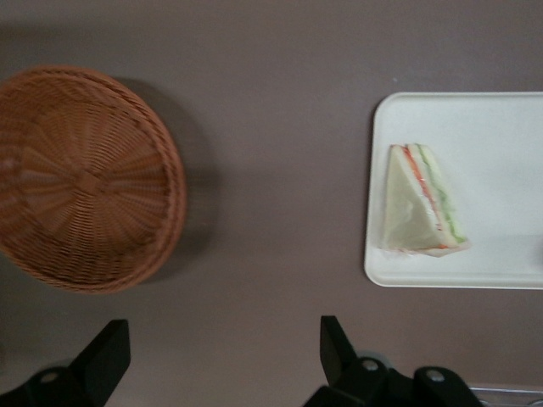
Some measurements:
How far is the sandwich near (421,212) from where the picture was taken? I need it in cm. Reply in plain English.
The depth at the sandwich near (421,212) is 44.9cm.
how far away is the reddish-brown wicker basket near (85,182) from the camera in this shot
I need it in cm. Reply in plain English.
From the lens, the reddish-brown wicker basket near (85,182) is about 45.6cm away.
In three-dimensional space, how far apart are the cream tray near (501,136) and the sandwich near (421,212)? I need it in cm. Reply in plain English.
distance from the cream tray near (501,136) to the sandwich near (421,212) is roughly 14.1cm
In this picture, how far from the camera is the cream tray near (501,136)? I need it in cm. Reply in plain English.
The depth at the cream tray near (501,136) is 42.7cm.
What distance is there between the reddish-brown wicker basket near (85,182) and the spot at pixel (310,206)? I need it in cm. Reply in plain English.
The real-world distance between the reddish-brown wicker basket near (85,182) and the spot at pixel (310,206) is approximately 31.6cm.
